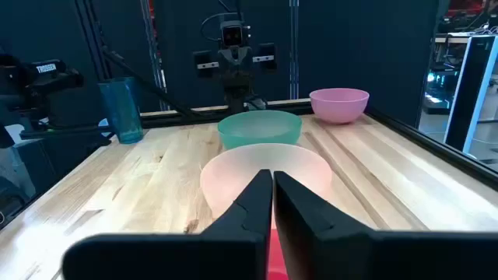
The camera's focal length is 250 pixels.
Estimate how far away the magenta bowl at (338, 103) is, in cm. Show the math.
Physical size ≈ 13.3 cm
Edge pixels: (312, 105), (366, 105)
Size in pixels = 366 - 312 = 54 px
Distance from the camera = focal length · physical size / size in pixels = 250 · 13.3 / 54 = 61.6 cm
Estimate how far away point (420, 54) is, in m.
1.586
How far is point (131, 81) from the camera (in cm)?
65.3
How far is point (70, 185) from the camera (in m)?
0.471
